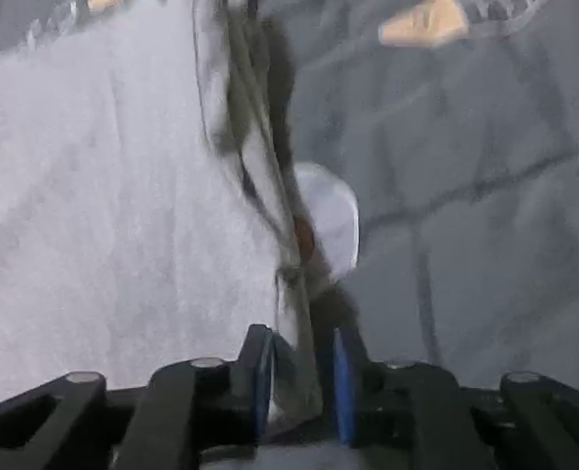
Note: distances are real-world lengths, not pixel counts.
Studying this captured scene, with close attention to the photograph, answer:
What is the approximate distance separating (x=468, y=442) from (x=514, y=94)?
0.632 ft

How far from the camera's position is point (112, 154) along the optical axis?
0.811ft

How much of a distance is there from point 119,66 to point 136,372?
17.0 centimetres

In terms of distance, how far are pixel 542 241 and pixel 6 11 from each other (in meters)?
0.66

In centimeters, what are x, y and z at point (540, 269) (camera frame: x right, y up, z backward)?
(8.5, -1.2, -18.1)

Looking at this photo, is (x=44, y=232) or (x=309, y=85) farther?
(x=309, y=85)

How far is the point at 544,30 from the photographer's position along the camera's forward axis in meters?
0.24

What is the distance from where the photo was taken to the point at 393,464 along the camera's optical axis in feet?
0.53

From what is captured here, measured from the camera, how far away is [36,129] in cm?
29.4

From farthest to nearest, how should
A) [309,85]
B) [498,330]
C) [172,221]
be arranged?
[309,85], [172,221], [498,330]

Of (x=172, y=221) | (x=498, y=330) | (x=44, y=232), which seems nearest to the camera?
(x=498, y=330)

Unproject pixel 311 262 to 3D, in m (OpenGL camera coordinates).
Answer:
(0.009, -0.011, -0.222)

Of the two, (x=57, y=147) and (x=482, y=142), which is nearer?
(x=482, y=142)

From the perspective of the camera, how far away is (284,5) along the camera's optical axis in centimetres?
34.4

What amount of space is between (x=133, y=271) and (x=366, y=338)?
8.8 cm

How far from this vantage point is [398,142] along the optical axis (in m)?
0.24

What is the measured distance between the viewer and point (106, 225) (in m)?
0.23

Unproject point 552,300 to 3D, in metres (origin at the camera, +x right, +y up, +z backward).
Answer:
(0.086, -0.022, -0.173)

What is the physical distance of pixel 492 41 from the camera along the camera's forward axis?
0.816 feet

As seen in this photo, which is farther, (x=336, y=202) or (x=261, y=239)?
(x=336, y=202)

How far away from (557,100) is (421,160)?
65mm

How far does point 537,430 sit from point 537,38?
8.68 inches

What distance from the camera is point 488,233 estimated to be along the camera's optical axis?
19.8 centimetres
